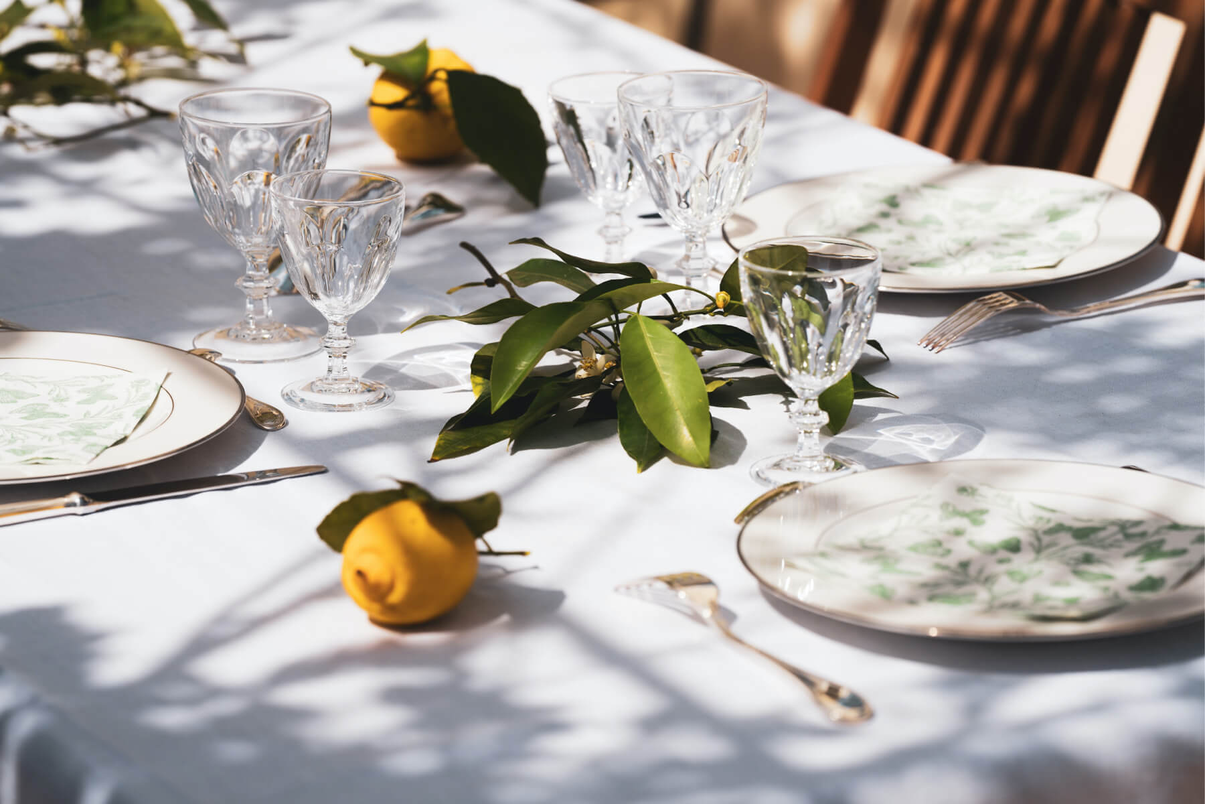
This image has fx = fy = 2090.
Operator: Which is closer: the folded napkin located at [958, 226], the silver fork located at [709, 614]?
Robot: silver fork
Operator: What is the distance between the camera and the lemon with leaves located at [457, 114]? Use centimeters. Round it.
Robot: 140
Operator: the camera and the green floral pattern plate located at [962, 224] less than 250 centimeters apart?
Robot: Yes
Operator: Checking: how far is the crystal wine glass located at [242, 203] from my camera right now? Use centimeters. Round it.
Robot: 118
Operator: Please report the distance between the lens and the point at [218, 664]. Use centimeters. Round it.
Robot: 91
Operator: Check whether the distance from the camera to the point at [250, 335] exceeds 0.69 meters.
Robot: Yes
